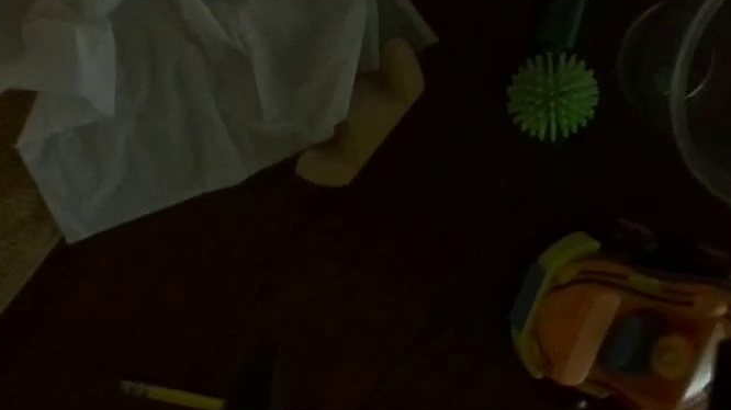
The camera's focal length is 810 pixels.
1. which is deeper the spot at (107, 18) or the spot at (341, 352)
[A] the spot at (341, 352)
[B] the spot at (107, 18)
A
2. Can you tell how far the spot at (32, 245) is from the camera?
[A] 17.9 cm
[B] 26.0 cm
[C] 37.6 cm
C
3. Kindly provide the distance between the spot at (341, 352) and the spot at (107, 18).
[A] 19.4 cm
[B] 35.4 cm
A
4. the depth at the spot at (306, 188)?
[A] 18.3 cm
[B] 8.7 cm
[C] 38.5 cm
C
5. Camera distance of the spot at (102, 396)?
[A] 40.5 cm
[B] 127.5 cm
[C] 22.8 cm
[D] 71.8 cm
A
